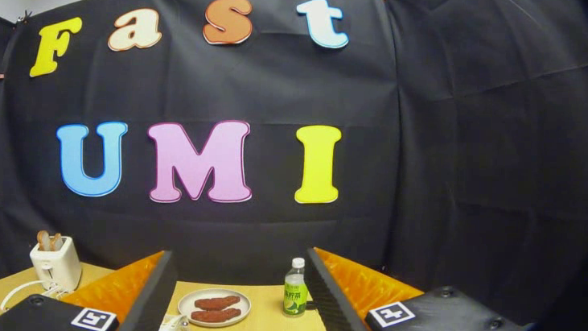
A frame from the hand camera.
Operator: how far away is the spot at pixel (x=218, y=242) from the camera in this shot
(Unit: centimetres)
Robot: Approximately 84.5 cm.
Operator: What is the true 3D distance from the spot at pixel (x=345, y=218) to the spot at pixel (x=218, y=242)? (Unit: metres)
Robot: Approximately 0.462 m.
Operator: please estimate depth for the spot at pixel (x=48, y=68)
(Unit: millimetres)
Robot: Approximately 658 mm.
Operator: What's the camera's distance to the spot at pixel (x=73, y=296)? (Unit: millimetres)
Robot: Approximately 67 mm.
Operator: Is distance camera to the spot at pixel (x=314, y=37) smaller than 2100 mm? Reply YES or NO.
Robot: YES.
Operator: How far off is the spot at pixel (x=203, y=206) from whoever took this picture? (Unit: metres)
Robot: Approximately 0.831 m.
